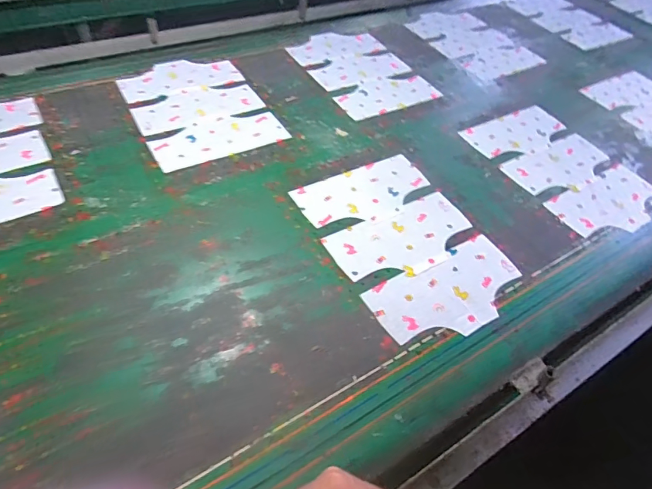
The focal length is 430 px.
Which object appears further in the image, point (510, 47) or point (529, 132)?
point (510, 47)

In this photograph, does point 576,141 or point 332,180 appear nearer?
point 332,180

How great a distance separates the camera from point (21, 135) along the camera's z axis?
0.963 m

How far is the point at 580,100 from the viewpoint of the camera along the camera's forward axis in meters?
1.306

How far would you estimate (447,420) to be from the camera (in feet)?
2.121

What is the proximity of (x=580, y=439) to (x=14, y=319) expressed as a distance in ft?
6.609

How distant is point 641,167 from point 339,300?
918 millimetres

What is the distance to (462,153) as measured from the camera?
3.458ft

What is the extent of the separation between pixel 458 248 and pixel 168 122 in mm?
735

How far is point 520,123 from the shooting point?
3.866 feet

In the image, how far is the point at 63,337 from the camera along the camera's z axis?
65.7 cm

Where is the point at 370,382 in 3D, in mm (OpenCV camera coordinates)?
(69, 216, 665)

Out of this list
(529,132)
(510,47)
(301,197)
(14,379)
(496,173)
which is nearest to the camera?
(14,379)

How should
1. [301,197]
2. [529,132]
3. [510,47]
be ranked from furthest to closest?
[510,47] > [529,132] > [301,197]

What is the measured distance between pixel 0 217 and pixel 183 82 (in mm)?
560

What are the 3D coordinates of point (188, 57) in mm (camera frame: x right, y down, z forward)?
(-401, -545, 1242)

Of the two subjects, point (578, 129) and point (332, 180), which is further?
point (578, 129)

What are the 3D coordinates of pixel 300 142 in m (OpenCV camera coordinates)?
(-0.061, -0.246, 1.023)

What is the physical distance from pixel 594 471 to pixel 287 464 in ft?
5.632

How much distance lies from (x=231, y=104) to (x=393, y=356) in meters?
0.769

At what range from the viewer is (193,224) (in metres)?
0.827

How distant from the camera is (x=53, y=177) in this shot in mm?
883

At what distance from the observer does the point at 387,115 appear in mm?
1144
